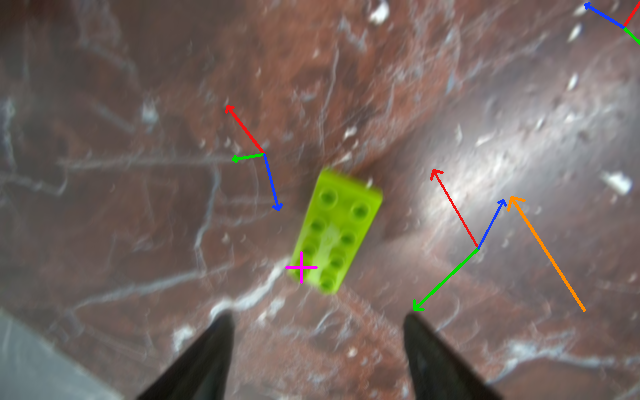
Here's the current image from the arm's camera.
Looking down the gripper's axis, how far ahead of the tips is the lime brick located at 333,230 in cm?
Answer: 3.4 cm
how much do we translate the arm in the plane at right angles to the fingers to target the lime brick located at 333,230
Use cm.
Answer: 0.8 cm to the right and 2.2 cm up
